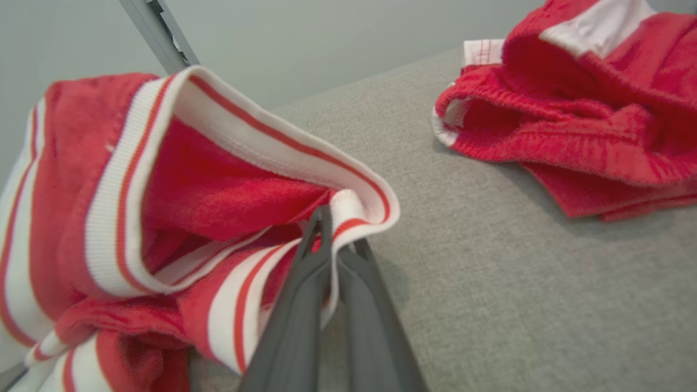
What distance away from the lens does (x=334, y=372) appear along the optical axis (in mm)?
106

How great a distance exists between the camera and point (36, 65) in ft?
1.566

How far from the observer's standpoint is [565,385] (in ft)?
0.294

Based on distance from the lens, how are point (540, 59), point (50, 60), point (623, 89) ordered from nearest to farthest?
point (623, 89)
point (540, 59)
point (50, 60)

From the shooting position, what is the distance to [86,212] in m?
0.079

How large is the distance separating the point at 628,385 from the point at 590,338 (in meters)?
0.015

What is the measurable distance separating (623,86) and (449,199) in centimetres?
8.1

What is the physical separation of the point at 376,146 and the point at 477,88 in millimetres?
71

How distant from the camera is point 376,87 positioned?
0.924 feet

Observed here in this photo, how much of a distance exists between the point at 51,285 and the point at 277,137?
8.9 cm

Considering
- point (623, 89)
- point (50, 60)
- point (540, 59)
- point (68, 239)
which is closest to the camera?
point (68, 239)

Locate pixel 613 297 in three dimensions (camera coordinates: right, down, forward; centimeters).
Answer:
(9.4, 3.6, 10.3)

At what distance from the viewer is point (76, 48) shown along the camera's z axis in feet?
1.552

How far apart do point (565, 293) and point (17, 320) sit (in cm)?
19.1

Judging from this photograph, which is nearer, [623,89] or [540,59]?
[623,89]

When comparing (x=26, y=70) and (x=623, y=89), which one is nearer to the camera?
(x=623, y=89)

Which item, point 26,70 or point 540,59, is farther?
point 26,70

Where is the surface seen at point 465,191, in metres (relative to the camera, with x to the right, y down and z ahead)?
(0.060, -0.003, 0.152)

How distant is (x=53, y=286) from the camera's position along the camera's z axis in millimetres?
88

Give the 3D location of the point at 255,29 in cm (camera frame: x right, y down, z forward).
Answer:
(-16.2, -28.9, 50.0)

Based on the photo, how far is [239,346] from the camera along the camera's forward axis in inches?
3.13

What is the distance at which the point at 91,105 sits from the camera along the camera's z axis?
0.090 meters

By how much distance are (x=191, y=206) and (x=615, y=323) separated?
0.484 ft
